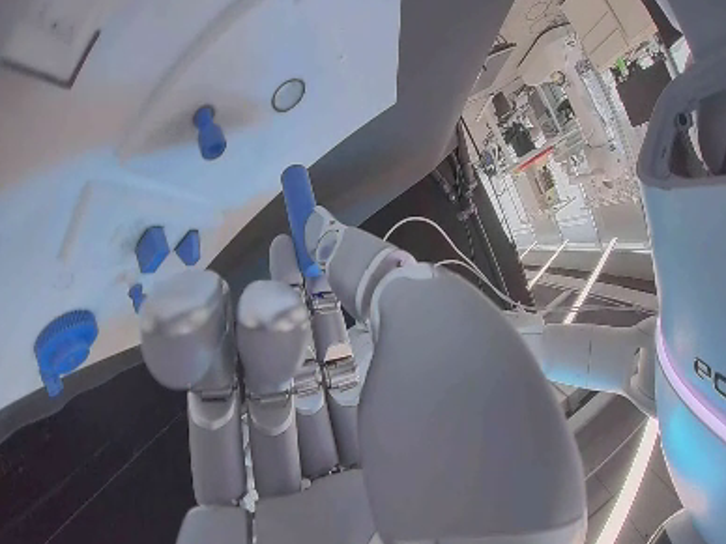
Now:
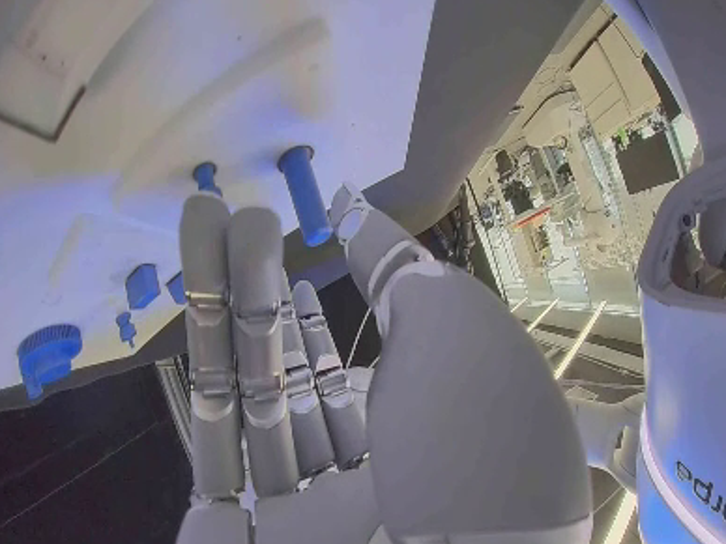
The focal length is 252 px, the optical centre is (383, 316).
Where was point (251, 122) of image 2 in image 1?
[245, 60]
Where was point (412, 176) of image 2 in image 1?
[406, 112]
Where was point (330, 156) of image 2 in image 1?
[321, 90]
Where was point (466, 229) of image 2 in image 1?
[467, 170]
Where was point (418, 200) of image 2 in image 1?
[414, 140]
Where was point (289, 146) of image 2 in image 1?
[281, 81]
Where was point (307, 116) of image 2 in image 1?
[297, 50]
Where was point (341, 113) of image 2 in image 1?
[328, 44]
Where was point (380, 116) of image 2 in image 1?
[366, 46]
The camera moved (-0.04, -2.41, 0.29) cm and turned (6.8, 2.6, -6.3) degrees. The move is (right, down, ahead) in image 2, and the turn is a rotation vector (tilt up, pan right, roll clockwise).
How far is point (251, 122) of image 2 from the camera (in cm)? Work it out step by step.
In image 1: (245, 60)
Lens distortion: too large to triangulate
Depth by eye ≈ 8.9 cm
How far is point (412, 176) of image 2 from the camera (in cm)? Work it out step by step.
In image 1: (406, 112)
Lens distortion: too large to triangulate
Depth by eye ≈ 26.4 cm
